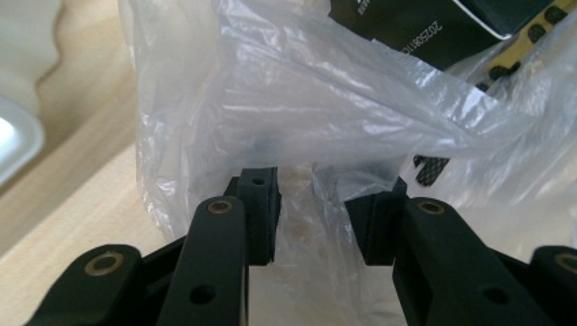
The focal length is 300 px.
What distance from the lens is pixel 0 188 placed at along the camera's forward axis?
0.113m

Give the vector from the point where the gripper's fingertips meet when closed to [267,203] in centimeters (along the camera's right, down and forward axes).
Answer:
(-1.5, 0.3, -3.4)

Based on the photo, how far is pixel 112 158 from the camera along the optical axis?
0.378ft

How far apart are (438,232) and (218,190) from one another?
6.8 centimetres

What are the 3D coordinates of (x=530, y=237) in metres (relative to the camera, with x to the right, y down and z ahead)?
(0.090, 0.028, 0.109)

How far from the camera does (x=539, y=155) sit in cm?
10.9

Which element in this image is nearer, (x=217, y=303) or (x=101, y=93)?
(x=217, y=303)

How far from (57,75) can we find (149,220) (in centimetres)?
6.8

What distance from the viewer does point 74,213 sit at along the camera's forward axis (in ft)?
0.376

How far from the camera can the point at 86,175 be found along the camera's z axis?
115mm

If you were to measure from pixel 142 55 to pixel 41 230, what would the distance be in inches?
3.12

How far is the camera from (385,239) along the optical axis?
0.082m

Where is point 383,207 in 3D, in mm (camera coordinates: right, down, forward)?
(26, 12, 80)

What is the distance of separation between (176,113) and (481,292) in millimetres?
96

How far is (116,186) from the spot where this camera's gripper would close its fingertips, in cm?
7.7

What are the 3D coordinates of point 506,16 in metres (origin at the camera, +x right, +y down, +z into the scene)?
(0.067, -0.045, 0.090)

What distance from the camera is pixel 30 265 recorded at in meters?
0.114

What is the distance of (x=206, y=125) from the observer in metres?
0.101

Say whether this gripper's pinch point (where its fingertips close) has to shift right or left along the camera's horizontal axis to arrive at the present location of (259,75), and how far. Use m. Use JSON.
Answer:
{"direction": "left", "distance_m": 0.020}

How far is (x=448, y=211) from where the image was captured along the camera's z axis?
0.236 feet

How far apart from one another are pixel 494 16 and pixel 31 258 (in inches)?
7.25

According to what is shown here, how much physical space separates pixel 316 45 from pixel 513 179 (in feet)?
0.289

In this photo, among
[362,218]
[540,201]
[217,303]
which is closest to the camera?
[217,303]

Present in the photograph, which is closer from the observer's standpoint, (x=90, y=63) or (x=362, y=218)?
(x=362, y=218)

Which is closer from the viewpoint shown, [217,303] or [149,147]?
[217,303]

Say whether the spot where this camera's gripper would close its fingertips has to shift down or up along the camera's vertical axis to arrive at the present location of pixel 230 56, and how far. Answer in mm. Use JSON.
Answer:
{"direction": "up", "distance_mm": 44}

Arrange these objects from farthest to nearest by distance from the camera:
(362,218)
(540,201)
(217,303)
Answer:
(540,201) > (362,218) > (217,303)
